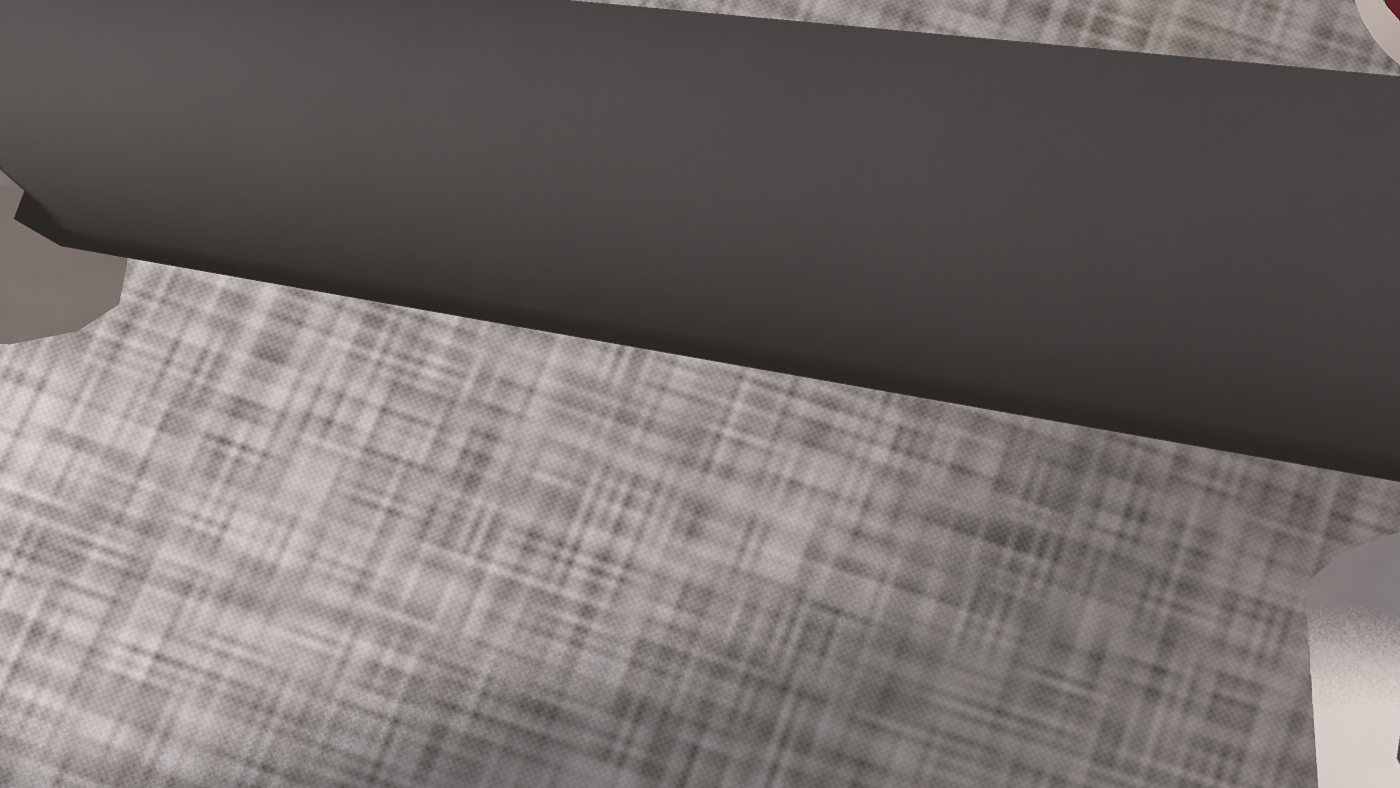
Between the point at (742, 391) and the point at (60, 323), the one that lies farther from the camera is the point at (742, 391).
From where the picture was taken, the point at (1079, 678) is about 0.685 metres away.
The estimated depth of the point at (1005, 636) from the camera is 0.689 metres.
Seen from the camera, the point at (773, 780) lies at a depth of 0.673 metres.
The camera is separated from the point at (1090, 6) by 0.762 metres.
